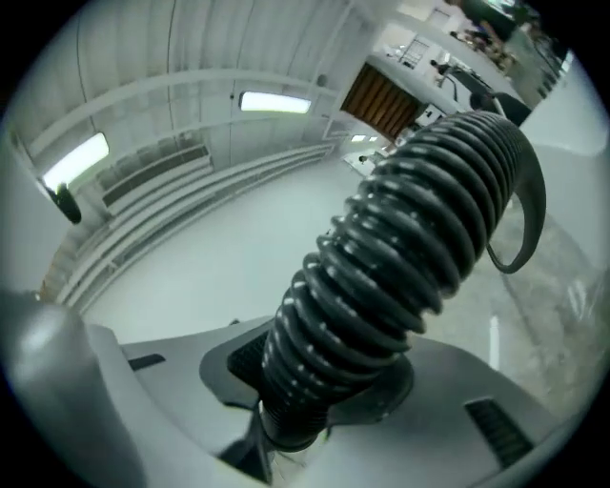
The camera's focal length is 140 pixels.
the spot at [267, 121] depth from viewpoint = 1.77 meters
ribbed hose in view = yes
